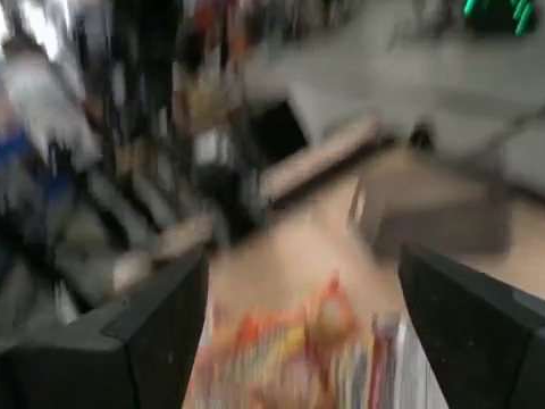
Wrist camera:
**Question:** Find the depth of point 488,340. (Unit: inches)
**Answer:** Approximately 2.7 inches.

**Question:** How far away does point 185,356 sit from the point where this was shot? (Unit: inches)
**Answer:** Approximately 3.4 inches.

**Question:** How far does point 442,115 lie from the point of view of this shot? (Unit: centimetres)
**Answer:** Approximately 215.2 centimetres.

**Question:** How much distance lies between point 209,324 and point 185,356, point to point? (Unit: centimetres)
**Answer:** Approximately 51.5 centimetres.

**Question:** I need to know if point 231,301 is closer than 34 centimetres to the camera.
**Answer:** No.

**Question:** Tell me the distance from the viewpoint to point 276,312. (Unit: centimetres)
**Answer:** Approximately 53.0 centimetres.

